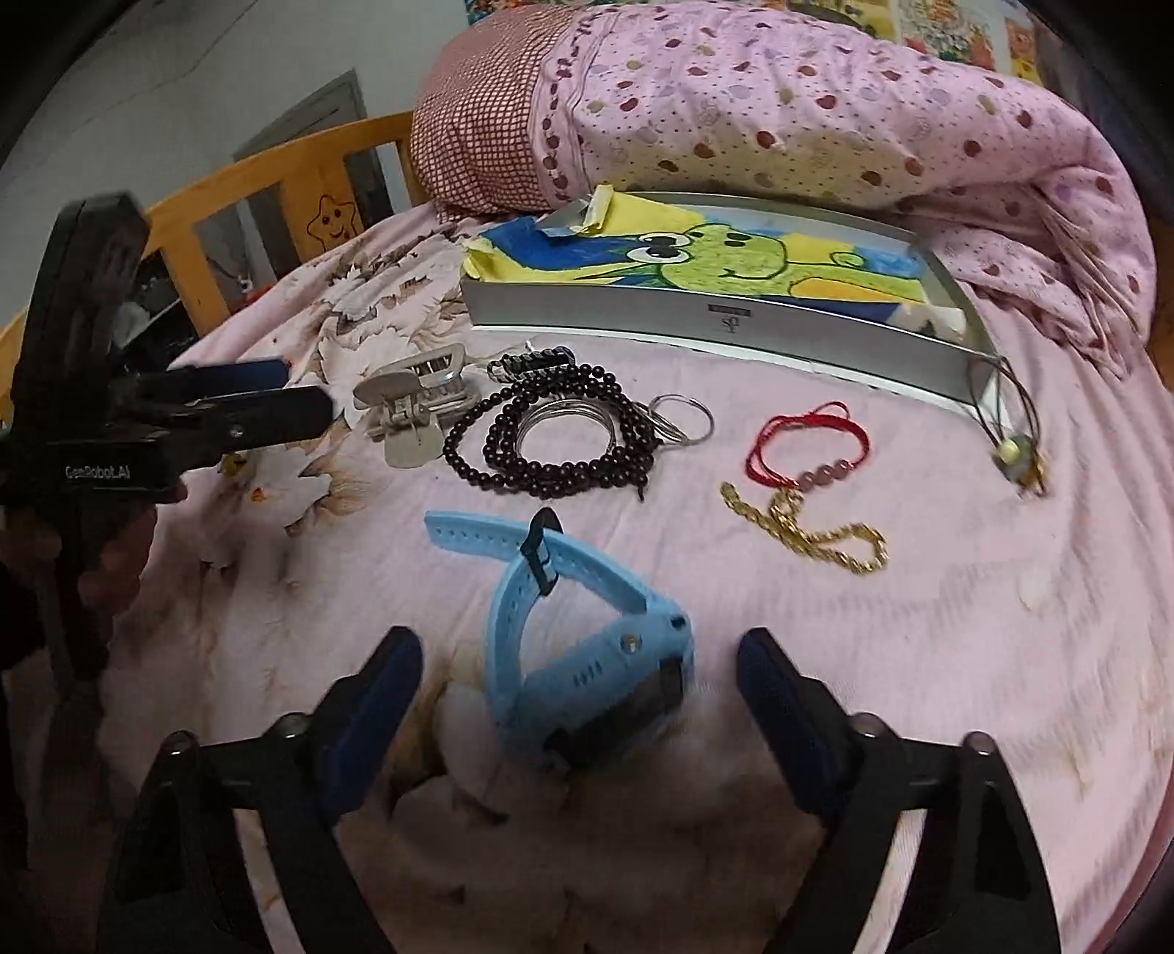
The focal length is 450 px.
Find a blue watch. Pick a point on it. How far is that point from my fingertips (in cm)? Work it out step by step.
Where the fingertips would meet: pixel (582, 635), depth: about 12.9 cm
Blue watch: pixel (572, 713), depth: about 9.1 cm
Forward = object depth - fingertip depth = 9.1 - 12.9 = -3.8 cm
Right of the fingertips: about -0.2 cm
Down from the fingertips: about 0.7 cm
Straight-line distance = sqrt(forward^2 + right^2 + down^2) = sqrt((-3.8)^2 + (-0.2)^2 + 0.7^2) = 3.9 cm
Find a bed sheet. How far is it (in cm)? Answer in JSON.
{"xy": [291, 588], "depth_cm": 15.7}
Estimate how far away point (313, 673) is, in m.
0.133
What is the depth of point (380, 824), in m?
0.098
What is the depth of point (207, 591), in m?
0.159
